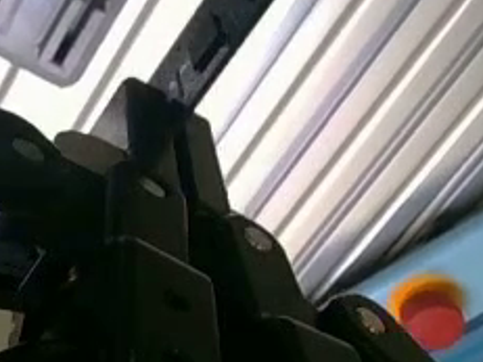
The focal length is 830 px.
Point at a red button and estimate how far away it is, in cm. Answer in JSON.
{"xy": [431, 312], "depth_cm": 38.8}
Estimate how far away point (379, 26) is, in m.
0.376
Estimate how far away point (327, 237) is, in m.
0.430
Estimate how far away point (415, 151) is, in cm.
40.6
